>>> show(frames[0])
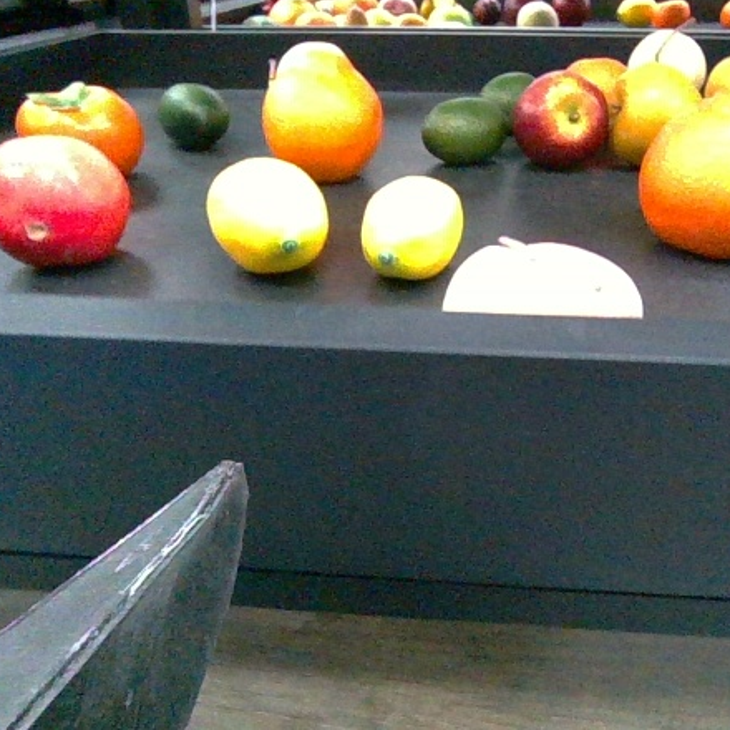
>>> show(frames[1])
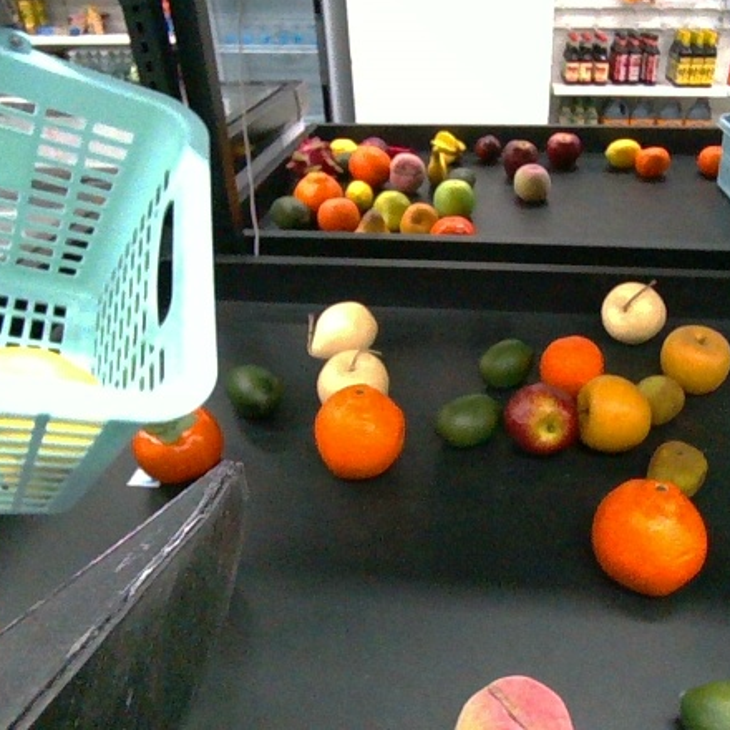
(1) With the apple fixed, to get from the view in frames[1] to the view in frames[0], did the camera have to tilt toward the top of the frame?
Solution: no
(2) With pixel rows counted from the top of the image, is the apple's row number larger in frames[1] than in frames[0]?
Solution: yes
